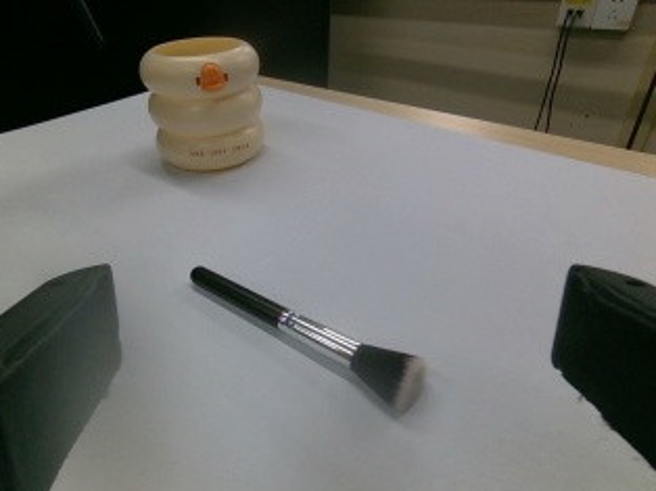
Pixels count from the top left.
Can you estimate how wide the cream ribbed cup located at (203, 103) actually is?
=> Roughly 100 mm
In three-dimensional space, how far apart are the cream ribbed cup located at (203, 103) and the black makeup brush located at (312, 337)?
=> Roughly 234 mm
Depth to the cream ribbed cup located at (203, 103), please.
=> Roughly 370 mm
